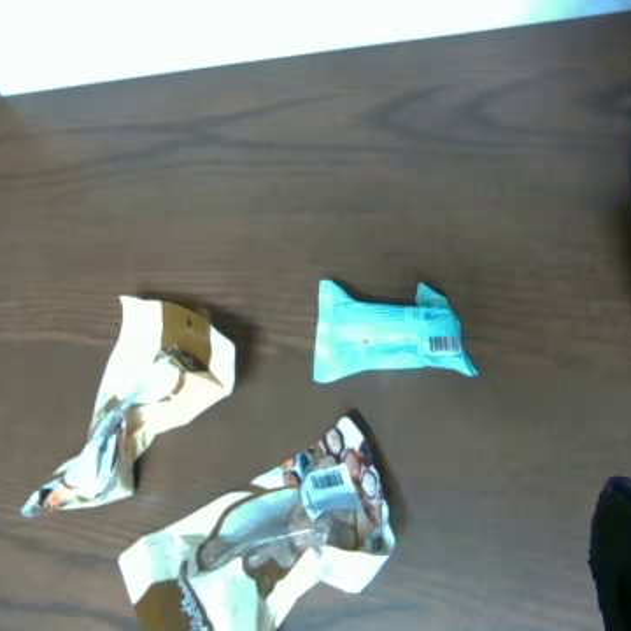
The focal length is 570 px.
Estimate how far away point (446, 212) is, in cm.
50.6
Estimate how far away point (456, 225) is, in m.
0.498
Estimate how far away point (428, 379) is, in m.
0.455
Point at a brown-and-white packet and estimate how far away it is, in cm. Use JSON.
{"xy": [276, 547], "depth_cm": 42.5}
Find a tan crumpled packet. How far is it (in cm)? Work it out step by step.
Position in the image: (141, 407)
Edges: (101, 505), (192, 308)
Apparent span = √((192 - 101)² + (505 - 308)²) = 217 px
Real span ≈ 18.2 cm
Distance from the camera = focal length × real span / apparent span = 570 × 18.2 / 217 = 47.8 cm
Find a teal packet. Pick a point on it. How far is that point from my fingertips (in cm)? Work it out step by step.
Where the fingertips would meet: at (247, 517), depth ≈ 9.5 cm
Teal packet: at (391, 333), depth ≈ 43.6 cm
Forward = object depth - fingertip depth = 43.6 - 9.5 = 34.1 cm
Right of the fingertips ≈ 10.7 cm
Down from the fingertips ≈ -2.0 cm
Total distance = √(forward² + right² + down²) = √(34.1² + 10.7² + (-2.0)²) = 35.8 cm
